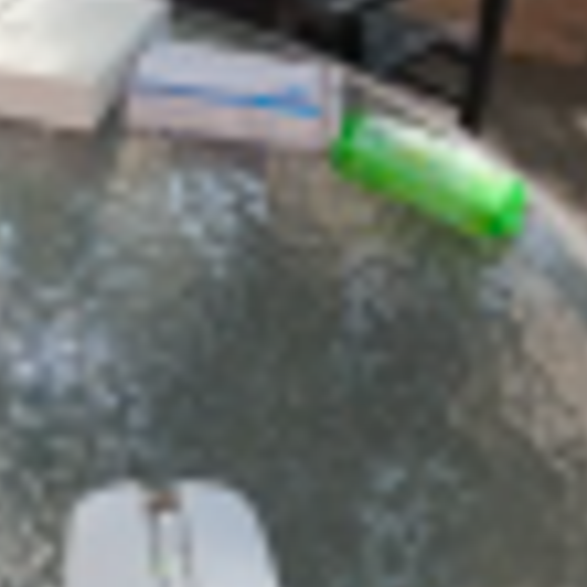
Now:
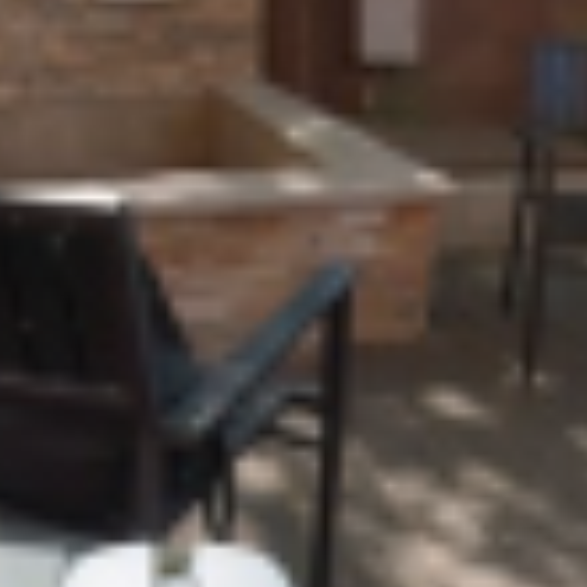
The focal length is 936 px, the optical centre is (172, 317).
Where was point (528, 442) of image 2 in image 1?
out of view
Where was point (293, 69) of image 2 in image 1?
out of view
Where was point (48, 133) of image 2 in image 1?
out of view
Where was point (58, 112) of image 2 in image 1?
out of view
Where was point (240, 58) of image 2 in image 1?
out of view
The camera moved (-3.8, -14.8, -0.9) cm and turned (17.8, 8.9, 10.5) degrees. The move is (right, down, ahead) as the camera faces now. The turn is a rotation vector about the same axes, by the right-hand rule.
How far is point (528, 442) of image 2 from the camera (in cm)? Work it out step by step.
Same point in image 1: out of view, so can't triangulate
Depth by eye: about 210.3 cm
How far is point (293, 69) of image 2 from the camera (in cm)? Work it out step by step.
Same point in image 1: out of view, so can't triangulate
Depth by eye: about 402.6 cm
